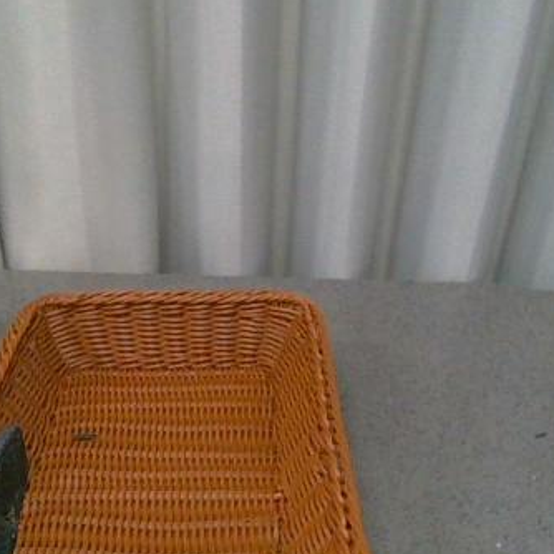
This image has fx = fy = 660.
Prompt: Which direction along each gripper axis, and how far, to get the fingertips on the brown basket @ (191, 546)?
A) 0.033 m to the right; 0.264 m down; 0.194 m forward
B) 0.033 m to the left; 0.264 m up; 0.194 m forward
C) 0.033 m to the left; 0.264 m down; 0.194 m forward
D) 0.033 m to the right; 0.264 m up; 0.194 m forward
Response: C) 0.033 m to the left; 0.264 m down; 0.194 m forward

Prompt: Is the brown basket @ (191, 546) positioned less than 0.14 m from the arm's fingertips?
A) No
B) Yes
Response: A) No

